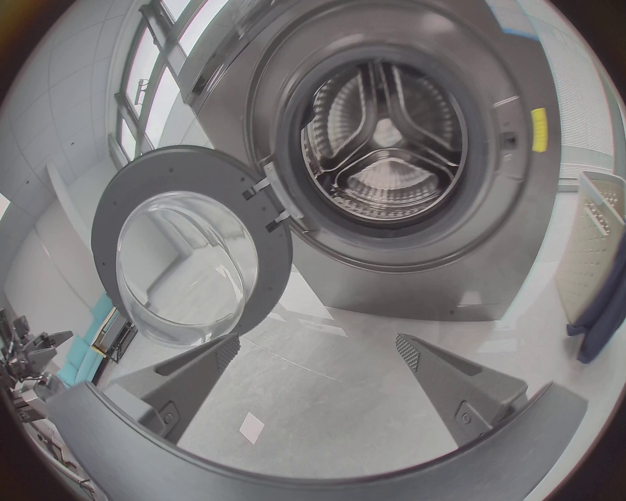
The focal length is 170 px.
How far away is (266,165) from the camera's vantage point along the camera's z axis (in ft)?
1.004

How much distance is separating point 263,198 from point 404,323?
0.521 m

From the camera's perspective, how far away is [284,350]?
58.4cm

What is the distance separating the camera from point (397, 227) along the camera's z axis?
1.044ft

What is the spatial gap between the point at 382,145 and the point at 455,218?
0.333 meters

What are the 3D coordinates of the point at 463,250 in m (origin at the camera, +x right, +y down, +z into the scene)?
(0.263, -0.001, 0.239)

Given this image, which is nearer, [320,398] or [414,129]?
[414,129]

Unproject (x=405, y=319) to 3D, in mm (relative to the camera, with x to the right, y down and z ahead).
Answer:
(287, 216, 472)

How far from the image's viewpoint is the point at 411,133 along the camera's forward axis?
1.177ft

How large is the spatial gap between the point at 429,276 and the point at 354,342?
1.064 ft

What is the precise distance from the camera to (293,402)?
1.361ft

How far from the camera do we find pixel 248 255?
0.339 m

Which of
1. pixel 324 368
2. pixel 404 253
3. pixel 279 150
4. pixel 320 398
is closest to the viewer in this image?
pixel 279 150

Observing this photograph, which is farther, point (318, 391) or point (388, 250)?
point (318, 391)

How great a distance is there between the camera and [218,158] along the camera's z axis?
0.822 feet

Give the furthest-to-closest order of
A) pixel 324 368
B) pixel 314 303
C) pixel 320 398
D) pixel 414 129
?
pixel 314 303, pixel 324 368, pixel 320 398, pixel 414 129

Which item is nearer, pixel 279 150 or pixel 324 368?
pixel 279 150

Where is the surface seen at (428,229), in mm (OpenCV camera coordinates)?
(193, -34, 250)

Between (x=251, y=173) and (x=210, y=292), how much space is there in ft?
4.086

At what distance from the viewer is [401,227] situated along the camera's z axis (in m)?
0.310

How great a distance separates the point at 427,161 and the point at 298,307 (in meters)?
0.715

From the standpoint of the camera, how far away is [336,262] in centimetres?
41.3

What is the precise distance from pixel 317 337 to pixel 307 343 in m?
0.044
